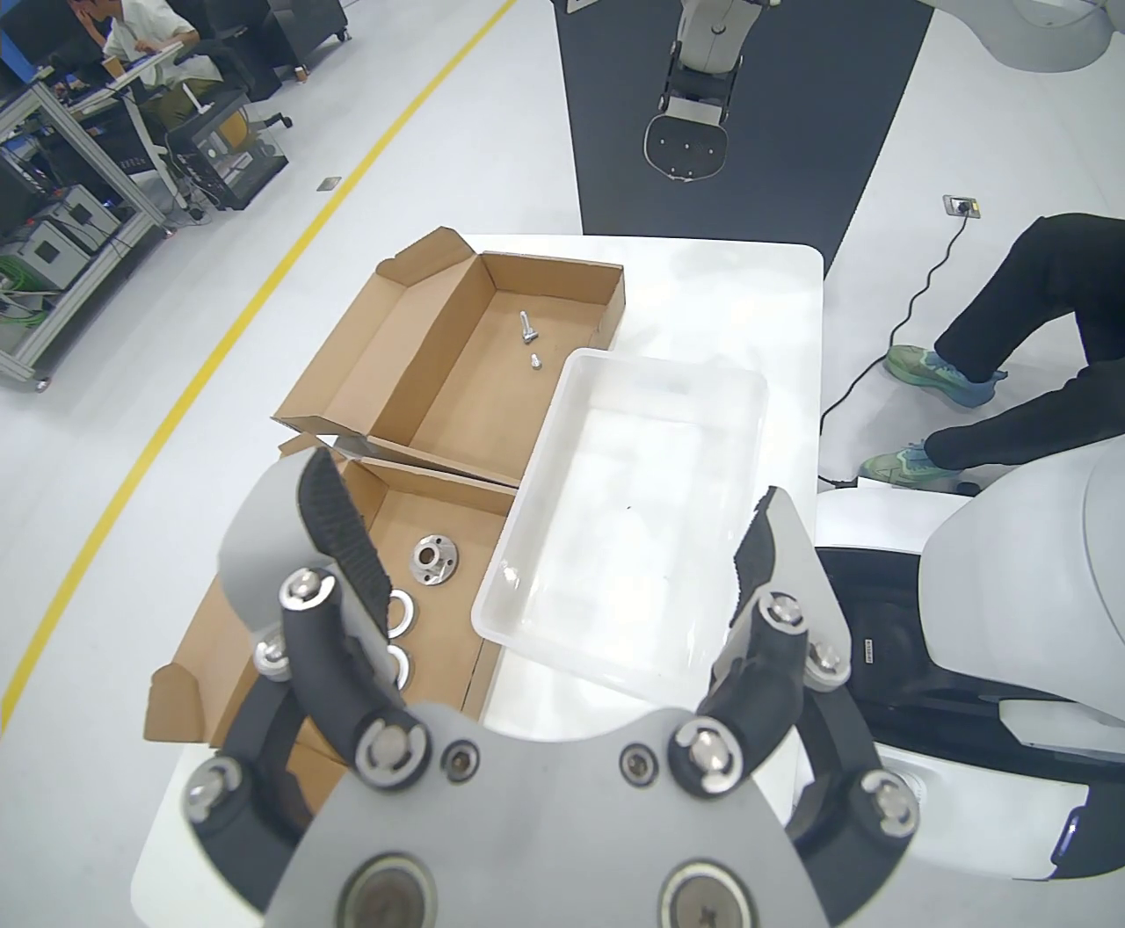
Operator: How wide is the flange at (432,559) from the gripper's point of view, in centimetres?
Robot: approx. 5.4 centimetres
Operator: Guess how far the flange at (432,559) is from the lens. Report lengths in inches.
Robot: approx. 18.4 inches
